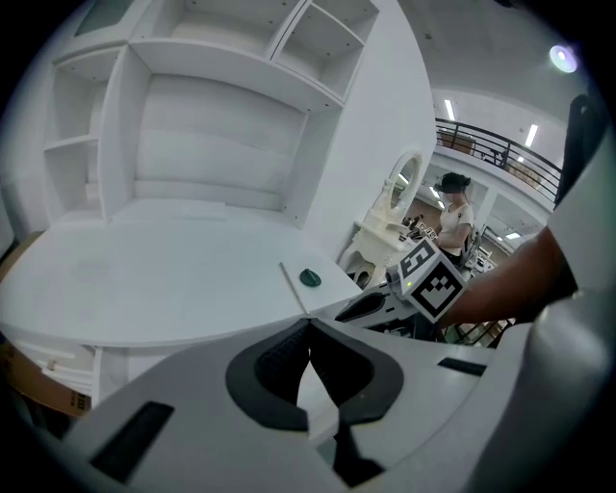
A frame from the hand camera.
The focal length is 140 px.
Can you tell if the spot at pixel (332,166) is more than 200 centimetres away from the camera? Return JSON.
=> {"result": false}
Checking: how far is the spot at pixel (294,168) from my camera right now, in centimetres? Return JSON.
=> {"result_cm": 66}
In terms of depth, which comes first from the camera: the spot at pixel (283,321) or the spot at pixel (400,240)? Return JSON.
=> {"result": "spot at pixel (283,321)"}
